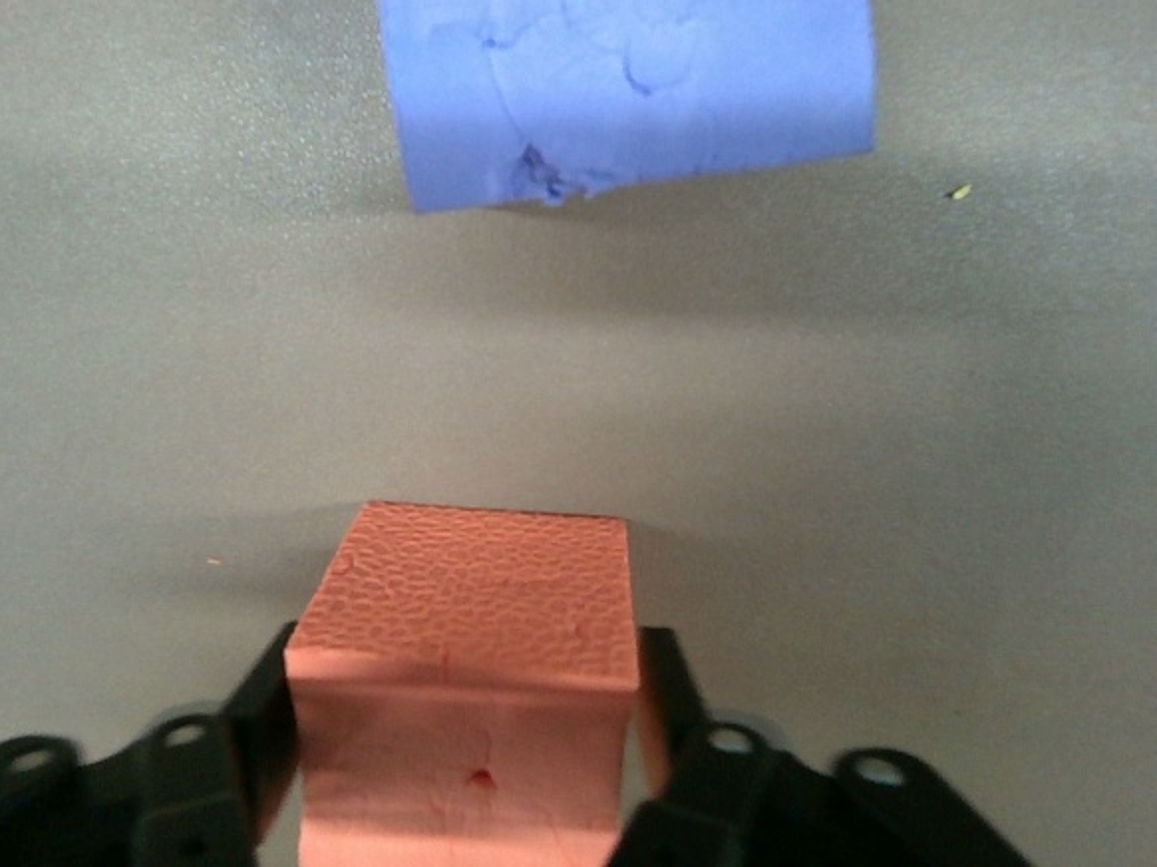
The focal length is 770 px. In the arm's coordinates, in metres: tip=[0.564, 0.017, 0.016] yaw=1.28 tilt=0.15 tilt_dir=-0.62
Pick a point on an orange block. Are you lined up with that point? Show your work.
Orange block: pixel (462, 649)
Spot straight below the gripper: (478, 689)
Gap right in the image ≈ 0.002 m
Gap up in the image ≈ 0.029 m
Image right, in the arm's axes = (cos(yaw), sin(yaw)) = (cos(1.28), sin(1.28)) = (0.287, 0.958)
Image up, in the arm's axes = (-sin(yaw), cos(yaw)) = (-0.958, 0.287)
Move = gap right × image right + gap up × image up = 0.002 × (0.287, 0.958) + 0.029 × (-0.958, 0.287) = (-0.027, 0.010) m
New position = tip + move = (0.564, 0.017) + (-0.027, 0.010) = (0.537, 0.027) m
Length of the move = √((-0.027)² + 0.010²) = 0.029 m
Lined up (within 0.02 m)? 0.029 ≥ 0.02, so no
